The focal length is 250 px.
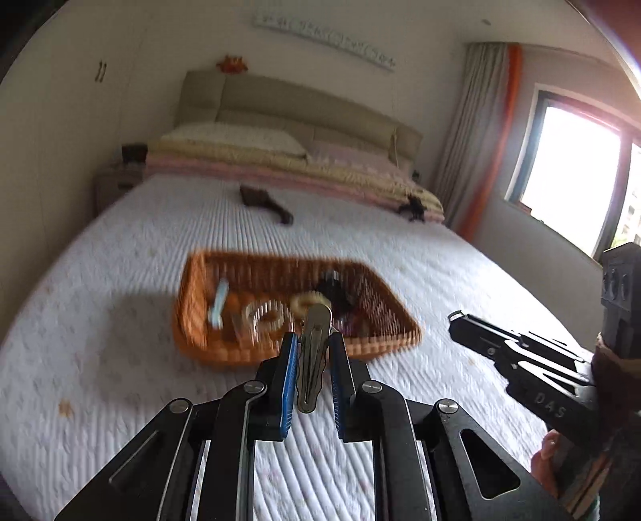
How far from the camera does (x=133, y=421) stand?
0.507ft

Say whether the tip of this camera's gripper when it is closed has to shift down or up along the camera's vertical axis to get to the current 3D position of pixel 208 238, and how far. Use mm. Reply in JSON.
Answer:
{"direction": "up", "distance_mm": 110}

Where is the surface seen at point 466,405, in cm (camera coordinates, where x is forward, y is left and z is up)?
(27.3, -22.0, -19.2)

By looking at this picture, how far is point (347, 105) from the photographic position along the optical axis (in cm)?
148.4

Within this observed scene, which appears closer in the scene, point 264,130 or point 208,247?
point 208,247

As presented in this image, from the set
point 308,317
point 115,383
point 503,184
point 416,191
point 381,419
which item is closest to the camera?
point 381,419

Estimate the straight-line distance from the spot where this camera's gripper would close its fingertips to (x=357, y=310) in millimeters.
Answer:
268

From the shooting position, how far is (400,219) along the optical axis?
1.214 metres

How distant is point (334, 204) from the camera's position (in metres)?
1.032

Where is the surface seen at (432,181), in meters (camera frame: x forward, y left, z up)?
(2.123, -1.161, 0.909)

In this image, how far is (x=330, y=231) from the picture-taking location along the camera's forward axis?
724 mm

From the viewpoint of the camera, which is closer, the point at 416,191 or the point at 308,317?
the point at 308,317

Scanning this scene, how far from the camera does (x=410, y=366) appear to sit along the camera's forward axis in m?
0.324

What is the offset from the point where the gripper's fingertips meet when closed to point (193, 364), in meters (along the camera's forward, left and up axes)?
(0.108, 0.135, -0.065)

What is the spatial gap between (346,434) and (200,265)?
306mm

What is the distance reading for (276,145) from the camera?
1066 mm

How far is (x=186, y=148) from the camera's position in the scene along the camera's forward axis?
0.878 m

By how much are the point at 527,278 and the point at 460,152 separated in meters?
1.253

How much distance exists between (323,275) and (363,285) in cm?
8.1

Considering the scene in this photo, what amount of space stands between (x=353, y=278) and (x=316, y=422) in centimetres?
25.1

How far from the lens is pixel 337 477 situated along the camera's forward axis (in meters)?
0.173

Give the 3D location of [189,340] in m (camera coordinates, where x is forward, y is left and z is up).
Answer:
(0.194, 0.111, -0.059)

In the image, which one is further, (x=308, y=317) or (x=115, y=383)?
(x=115, y=383)

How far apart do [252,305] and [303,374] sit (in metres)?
0.212

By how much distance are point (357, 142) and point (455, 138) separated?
1.076 metres

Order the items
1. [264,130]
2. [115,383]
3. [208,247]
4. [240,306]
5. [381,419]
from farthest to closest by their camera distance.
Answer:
[264,130] > [208,247] > [240,306] > [115,383] > [381,419]

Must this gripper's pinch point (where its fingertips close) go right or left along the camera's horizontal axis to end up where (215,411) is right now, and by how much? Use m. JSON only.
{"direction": "left", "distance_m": 0.035}
